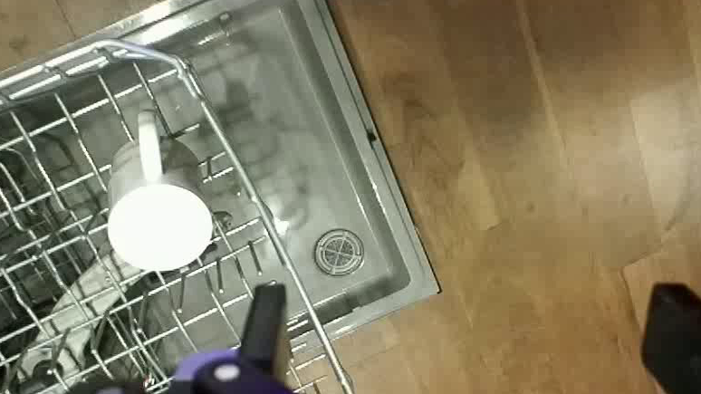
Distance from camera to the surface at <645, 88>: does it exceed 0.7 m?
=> Yes
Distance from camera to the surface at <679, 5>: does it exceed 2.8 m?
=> No
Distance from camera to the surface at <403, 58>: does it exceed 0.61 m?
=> Yes
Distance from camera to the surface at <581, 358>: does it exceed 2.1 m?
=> No
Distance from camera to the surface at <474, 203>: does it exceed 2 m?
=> No
